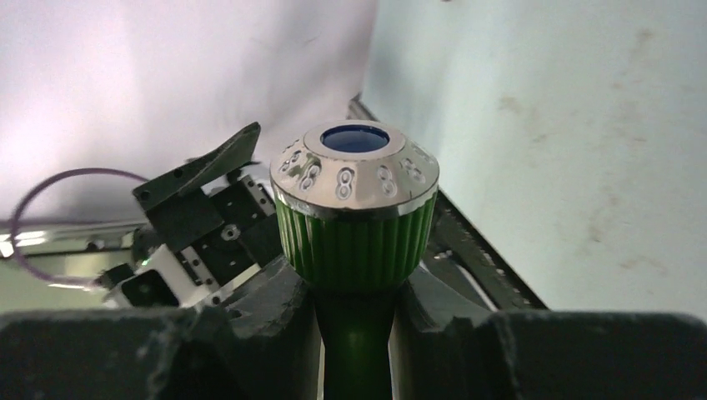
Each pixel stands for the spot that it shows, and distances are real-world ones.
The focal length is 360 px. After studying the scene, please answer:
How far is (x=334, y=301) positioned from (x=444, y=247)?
493 mm

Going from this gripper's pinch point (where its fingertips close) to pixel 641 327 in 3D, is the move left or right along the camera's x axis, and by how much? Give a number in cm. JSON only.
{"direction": "right", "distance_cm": 2.7}

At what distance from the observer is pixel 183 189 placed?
0.29 m

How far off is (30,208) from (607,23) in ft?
3.28

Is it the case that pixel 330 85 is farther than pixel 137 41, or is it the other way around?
pixel 330 85

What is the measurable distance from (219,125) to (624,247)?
72.8 cm

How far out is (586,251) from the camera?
35.0 cm

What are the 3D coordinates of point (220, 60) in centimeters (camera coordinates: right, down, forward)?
(-26.4, -27.2, 69.1)

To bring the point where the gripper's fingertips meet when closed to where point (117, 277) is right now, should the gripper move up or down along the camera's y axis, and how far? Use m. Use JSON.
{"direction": "down", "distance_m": 0.043}

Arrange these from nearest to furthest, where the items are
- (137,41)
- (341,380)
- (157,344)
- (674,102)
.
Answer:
(157,344)
(341,380)
(674,102)
(137,41)

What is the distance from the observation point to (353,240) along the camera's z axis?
0.07 meters

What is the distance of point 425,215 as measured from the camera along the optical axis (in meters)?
0.08

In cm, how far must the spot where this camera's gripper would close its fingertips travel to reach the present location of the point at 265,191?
21.0

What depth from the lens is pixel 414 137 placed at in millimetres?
615

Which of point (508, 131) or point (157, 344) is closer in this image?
point (157, 344)

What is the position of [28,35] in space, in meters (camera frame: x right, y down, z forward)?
(-0.522, -0.263, 0.567)

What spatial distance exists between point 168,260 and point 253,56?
53.4 centimetres

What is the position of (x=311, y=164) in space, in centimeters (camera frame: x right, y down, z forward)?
(-1.0, -0.8, 7.7)

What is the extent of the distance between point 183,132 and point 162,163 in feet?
0.28

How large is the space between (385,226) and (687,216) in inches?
12.59

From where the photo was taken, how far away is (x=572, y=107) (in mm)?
351

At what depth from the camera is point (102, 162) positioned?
2.384ft

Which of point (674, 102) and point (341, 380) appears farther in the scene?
point (674, 102)

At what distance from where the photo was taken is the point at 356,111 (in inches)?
32.39

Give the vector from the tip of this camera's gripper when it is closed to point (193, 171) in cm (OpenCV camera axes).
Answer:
(-13.0, -4.1, 13.9)

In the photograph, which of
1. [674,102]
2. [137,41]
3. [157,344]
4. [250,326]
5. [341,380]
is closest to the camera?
[157,344]

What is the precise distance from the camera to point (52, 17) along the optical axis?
0.56 meters
